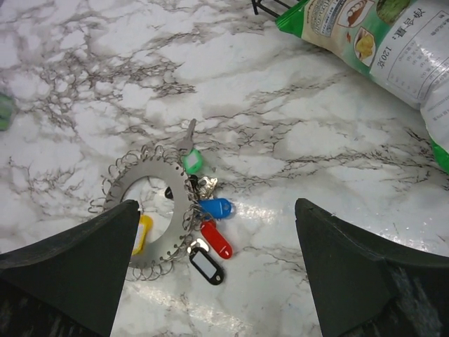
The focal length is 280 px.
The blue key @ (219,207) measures 2 centimeters across.
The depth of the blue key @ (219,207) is 31 centimeters.
